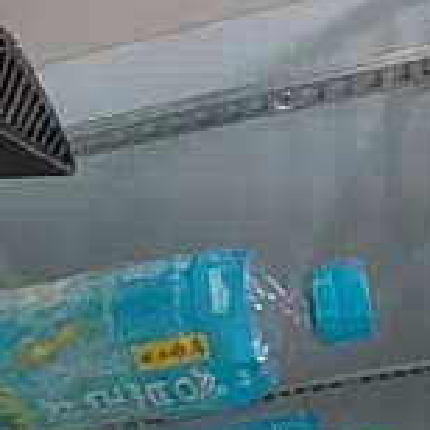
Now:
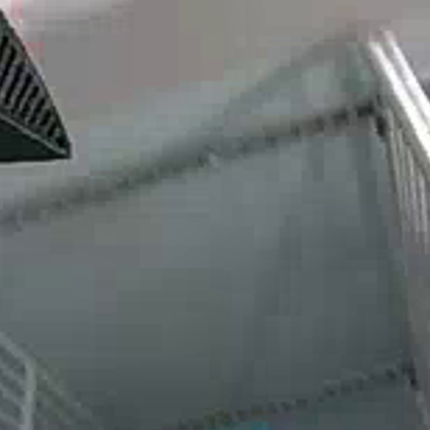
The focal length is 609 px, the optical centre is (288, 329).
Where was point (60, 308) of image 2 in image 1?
[88, 261]
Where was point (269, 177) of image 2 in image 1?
[340, 132]
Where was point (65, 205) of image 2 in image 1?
[107, 142]
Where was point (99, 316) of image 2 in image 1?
hidden
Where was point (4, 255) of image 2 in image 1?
[33, 194]
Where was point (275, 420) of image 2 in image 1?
[304, 405]
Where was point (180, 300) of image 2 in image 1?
hidden
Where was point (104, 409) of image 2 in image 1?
hidden
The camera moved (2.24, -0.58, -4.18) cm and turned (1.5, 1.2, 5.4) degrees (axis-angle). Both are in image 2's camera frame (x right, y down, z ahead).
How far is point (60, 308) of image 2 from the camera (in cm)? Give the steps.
Same point in image 1: (88, 261)
Lens distortion: small
Without the rotation = (88, 261) rotated by (-1.5, -1.2, -5.4) degrees = (69, 296)
Parallax in y = 296 - 308 = -12 px
Pixels from centre = 296 - 329 = -33 px
Depth = (focal length * move down - pixels from centre * move ahead) / parallax = (609 * (-0.58) - (-33) * (-4.18)) / (-12) = (-353.22 - 137.94) / (-12) = -491.16 / (-12) = 40.9 cm
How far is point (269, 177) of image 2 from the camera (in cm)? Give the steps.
Same point in image 1: (340, 132)
Lens distortion: small
Without the rotation = (340, 132) rotated by (-1.5, -1.2, -5.4) degrees = (309, 146)
Parallax in x = 309 - 269 = 40 px
Pixels from centre = 309 - 288 = 21 px
Depth = (focal length * move right - pixels from centre * move ahead) / parallax = (609 * 2.24 - 21 * (-4.18)) / 40 = (1364.16 - (-87.78)) / 40 = 1451.94 / 40 = 36.3 cm
